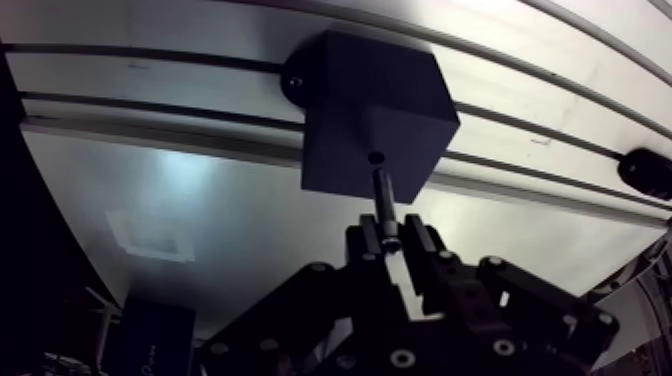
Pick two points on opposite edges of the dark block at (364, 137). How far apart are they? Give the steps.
Real size ≈ 9.8 cm
Endpoints: (356, 196), (378, 41)
Size in the image = sqrt((378 - 356)^2 + (196 - 41)^2) = 157 px
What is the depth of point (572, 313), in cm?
9.7
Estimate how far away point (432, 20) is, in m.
0.21
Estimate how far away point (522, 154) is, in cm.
30.5
